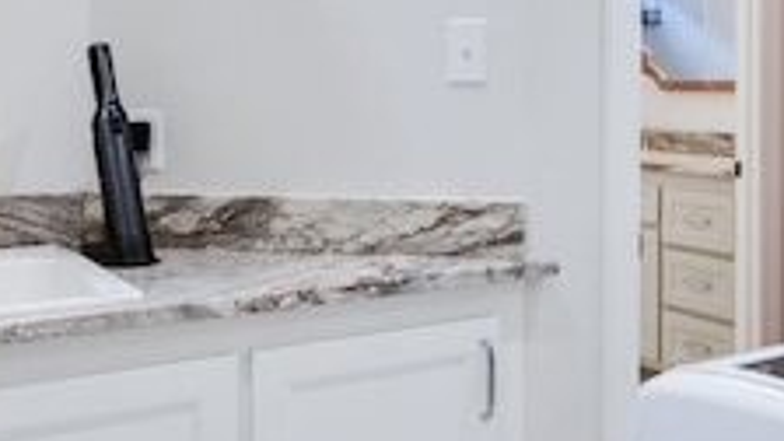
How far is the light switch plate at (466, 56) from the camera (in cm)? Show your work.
Edges: (465, 16), (466, 86)
Real span ≈ 12.1 cm
Apparent span = sqrt((466 - 465)^2 + (86 - 16)^2) = 70 px
Focal length ≈ 1080 px
Depth = focal length * real span / apparent span = 1080 * 12.1 / 70 = 186.7 cm
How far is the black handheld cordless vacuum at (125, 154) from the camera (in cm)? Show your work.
Edges: (107, 43), (113, 267)
Real span ≈ 36.0 cm
Apparent span = sqrt((113 - 107)^2 + (267 - 43)^2) = 224 px
Depth = focal length * real span / apparent span = 1080 * 36.0 / 224 = 173.6 cm
